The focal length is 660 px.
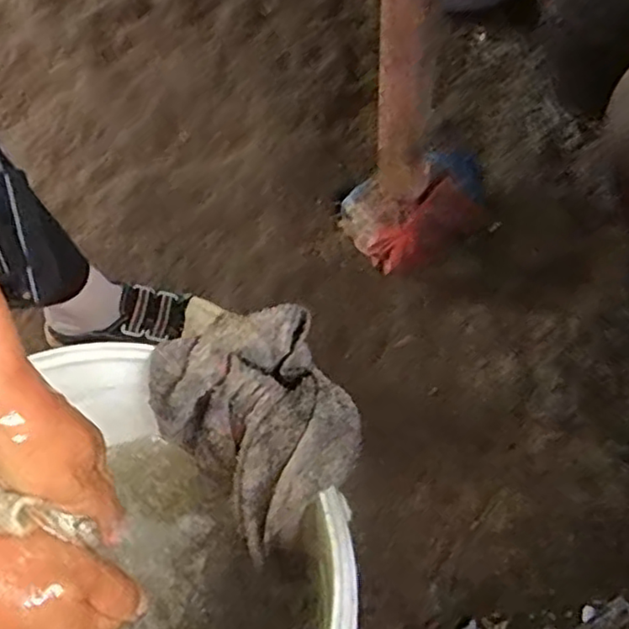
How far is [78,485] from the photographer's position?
1.096 ft

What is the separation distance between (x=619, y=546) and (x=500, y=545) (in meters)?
0.116

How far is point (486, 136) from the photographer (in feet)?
3.130

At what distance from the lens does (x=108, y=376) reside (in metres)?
0.444

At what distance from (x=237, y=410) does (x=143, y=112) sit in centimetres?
73.9

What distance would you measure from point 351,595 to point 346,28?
3.250 feet

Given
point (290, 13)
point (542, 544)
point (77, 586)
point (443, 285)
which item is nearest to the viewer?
point (77, 586)

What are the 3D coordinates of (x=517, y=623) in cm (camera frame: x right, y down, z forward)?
(19.4, 29.6, 62.9)

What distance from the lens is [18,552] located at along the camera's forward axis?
323 mm

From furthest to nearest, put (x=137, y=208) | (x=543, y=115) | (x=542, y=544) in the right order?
1. (x=543, y=115)
2. (x=137, y=208)
3. (x=542, y=544)

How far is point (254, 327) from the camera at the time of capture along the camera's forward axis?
0.416m

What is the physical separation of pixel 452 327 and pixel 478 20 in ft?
1.795

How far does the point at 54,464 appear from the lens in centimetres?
32.1

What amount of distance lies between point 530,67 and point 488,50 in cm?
9.2

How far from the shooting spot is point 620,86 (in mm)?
790

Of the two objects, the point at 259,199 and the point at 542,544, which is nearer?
the point at 542,544

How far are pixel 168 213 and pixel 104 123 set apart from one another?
27.8 centimetres

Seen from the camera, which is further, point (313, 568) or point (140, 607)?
point (313, 568)

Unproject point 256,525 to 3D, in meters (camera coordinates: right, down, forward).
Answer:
(-0.036, 0.132, 0.411)

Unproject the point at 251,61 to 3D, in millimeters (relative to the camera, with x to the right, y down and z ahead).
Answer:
(-101, -409, 1064)

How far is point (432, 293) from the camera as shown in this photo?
812 mm

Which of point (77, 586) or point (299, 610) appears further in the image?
point (299, 610)

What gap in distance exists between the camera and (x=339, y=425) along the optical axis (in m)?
0.380
